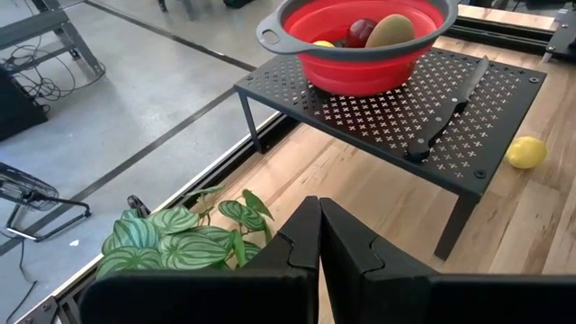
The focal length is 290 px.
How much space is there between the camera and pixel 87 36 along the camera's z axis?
3295mm

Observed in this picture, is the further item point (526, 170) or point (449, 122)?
point (526, 170)

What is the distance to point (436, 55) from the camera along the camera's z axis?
0.390 metres

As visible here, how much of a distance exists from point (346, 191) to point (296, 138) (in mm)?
140

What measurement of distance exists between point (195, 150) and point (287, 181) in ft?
4.876

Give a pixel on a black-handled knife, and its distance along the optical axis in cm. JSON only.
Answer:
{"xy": [445, 112], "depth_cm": 29.9}

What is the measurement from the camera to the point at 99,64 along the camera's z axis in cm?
269.1

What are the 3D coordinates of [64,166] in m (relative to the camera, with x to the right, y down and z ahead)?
(-1.465, 0.017, 1.875)

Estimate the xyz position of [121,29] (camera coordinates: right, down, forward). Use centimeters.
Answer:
(-192.7, -155.2, 331.6)

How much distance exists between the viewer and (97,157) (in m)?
1.905

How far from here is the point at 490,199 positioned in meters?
0.388

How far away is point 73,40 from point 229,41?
1.353m

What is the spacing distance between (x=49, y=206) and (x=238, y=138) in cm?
102.6

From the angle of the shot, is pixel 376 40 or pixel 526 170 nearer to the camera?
pixel 376 40

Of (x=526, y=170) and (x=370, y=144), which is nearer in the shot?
(x=370, y=144)

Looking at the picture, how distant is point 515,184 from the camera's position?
398 millimetres

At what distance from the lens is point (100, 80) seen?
260.4 cm

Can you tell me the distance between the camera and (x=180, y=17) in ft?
11.018
